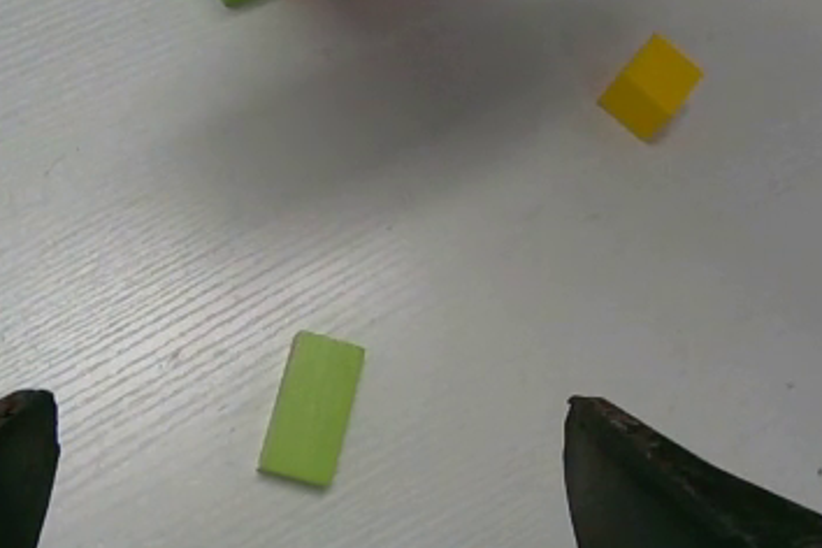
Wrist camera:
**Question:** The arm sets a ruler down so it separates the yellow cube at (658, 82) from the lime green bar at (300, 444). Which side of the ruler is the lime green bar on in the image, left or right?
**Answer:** left

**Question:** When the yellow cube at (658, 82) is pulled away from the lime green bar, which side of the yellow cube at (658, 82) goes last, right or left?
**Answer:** left

